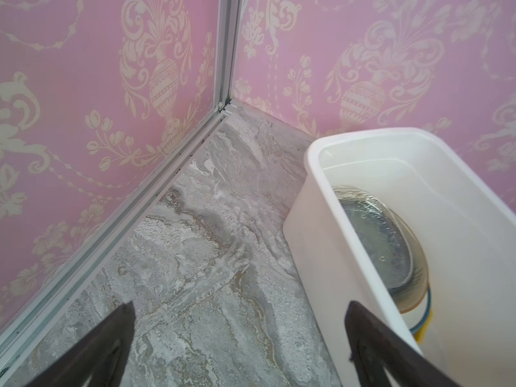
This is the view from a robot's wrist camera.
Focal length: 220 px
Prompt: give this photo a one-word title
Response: container

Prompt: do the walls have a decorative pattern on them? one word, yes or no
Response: yes

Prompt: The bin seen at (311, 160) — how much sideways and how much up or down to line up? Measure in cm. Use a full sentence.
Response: The horizontal and vertical correction to target the bin seen at (311, 160) is 8.7 cm right and 0.2 cm up.

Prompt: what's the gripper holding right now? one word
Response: nothing

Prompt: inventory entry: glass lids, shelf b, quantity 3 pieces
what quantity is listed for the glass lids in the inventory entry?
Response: 3 pieces

